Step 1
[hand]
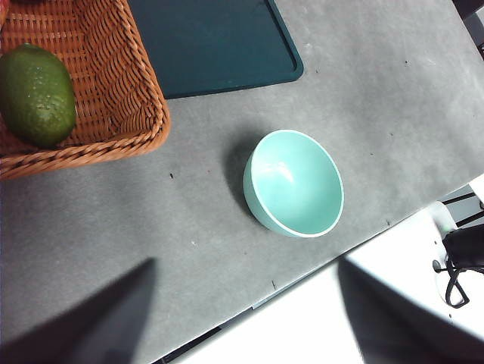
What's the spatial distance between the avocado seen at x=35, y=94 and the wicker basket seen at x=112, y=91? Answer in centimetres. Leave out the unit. 8.2
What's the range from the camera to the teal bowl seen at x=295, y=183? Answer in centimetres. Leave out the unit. 42.3
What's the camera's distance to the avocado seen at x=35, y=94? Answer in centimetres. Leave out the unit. 25.3
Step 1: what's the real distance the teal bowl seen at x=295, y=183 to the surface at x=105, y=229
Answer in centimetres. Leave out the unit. 22.3
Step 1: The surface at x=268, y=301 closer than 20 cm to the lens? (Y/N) N
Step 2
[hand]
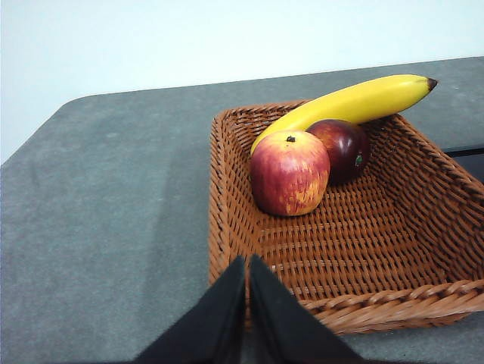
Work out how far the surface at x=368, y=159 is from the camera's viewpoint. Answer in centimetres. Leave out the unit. 34.5
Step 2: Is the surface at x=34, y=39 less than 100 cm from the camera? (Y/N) Y
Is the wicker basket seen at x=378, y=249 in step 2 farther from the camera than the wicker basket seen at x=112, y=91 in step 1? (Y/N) N
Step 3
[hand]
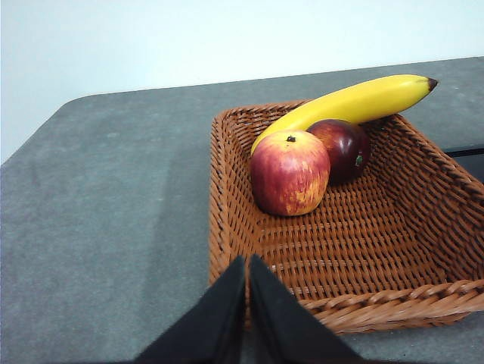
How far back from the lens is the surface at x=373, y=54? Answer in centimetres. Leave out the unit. 69.9
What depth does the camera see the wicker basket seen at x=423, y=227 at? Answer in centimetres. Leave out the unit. 27.9
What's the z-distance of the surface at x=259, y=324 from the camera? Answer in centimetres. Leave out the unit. 9.5
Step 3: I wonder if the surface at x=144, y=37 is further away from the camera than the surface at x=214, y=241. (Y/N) Y
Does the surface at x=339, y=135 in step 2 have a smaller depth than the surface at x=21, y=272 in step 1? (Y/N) N
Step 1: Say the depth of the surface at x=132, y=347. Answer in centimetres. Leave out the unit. 10.0
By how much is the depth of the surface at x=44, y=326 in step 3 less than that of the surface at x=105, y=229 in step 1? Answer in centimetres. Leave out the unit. 6.2
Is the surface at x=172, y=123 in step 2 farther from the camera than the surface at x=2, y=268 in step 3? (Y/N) Y
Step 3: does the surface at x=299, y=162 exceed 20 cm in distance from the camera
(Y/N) Y
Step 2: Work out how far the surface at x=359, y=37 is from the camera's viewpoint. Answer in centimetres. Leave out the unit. 67.6
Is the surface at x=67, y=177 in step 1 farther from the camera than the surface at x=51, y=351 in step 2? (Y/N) Y
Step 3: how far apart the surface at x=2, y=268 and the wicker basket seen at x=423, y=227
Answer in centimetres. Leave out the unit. 35.4
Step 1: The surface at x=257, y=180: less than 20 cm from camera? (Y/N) N
